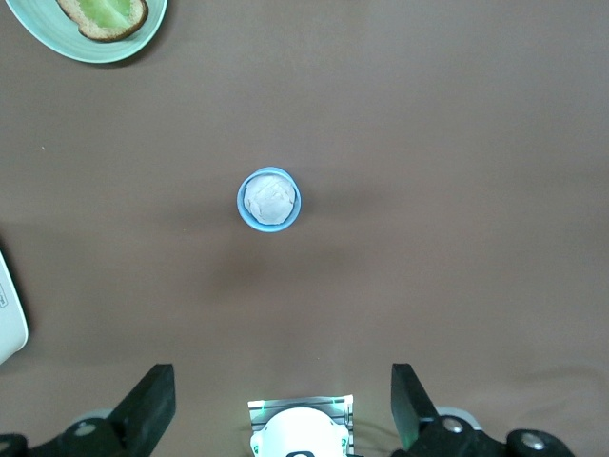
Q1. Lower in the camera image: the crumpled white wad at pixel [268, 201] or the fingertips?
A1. the fingertips

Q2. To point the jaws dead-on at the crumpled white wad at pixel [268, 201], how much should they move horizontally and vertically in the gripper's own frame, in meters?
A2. 0.042 to the left, then 0.075 up

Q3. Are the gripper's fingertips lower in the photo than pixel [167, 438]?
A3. no

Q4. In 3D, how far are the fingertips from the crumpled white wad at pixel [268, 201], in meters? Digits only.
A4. 0.349

